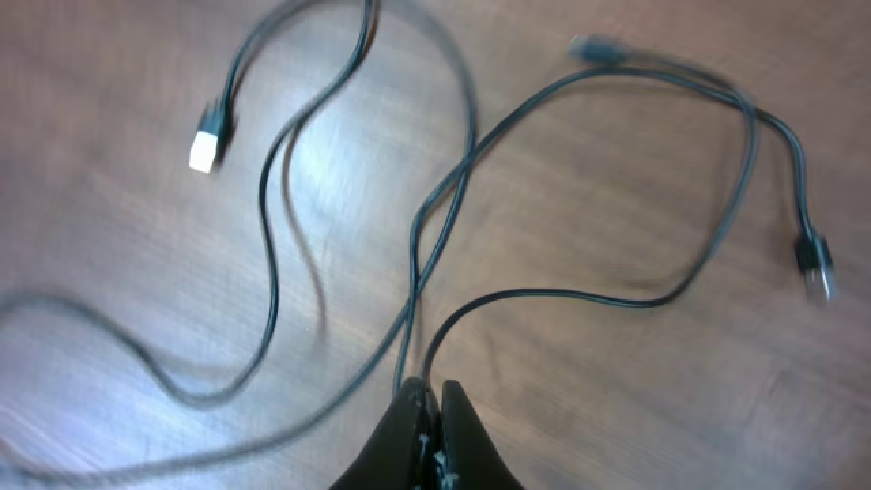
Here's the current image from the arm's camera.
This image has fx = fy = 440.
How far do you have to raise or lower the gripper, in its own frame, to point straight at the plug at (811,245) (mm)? Shift 23 mm down.
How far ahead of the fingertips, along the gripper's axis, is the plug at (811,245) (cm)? I'd say 12.6 cm.
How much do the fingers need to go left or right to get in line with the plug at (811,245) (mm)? Something like 188 mm to the right.
